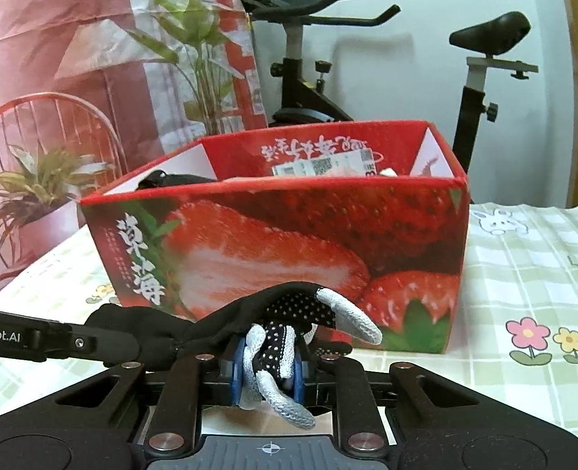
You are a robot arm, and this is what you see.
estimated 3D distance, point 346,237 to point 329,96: 1.243 m
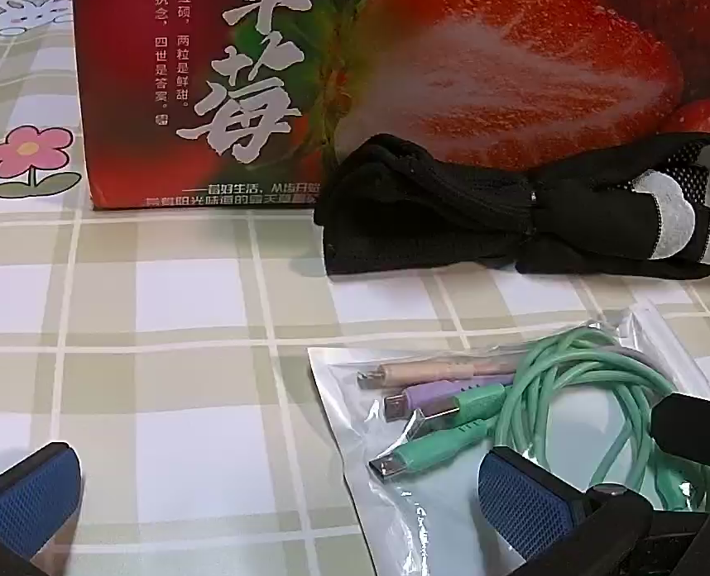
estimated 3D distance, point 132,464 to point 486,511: 0.092 m
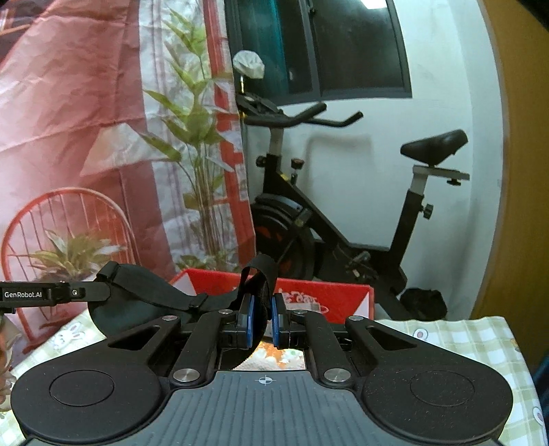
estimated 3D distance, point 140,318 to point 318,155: 1.164 m
